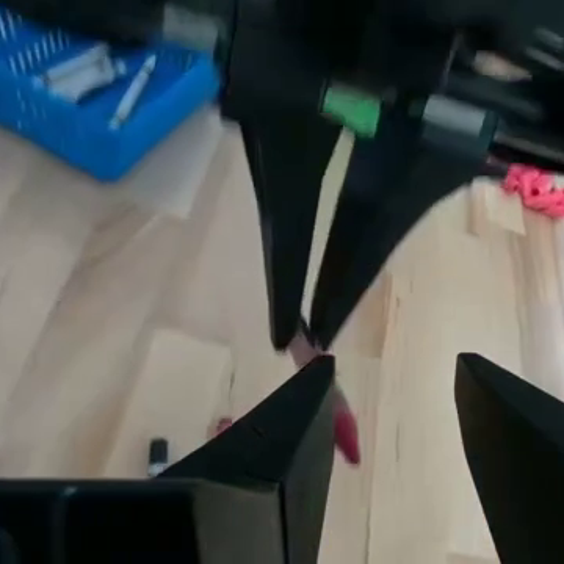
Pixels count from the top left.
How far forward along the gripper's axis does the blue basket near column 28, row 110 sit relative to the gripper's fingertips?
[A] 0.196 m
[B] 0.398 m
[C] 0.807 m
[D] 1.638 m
A
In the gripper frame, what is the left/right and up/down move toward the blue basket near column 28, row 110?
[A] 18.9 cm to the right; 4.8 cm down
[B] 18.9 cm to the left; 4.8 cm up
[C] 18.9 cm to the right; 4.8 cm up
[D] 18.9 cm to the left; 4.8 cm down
B
